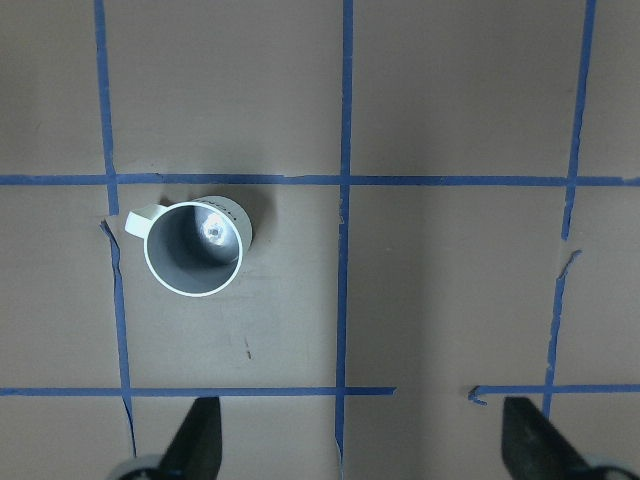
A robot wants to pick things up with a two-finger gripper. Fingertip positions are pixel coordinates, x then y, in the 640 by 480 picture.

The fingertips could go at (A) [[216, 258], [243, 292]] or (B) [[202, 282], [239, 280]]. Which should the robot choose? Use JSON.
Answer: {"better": "A", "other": "finger_hits_object"}

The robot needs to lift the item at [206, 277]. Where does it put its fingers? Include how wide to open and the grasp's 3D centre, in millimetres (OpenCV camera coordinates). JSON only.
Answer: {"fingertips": [[181, 196], [235, 280]], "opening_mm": 90, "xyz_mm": [-103, -3, 421]}

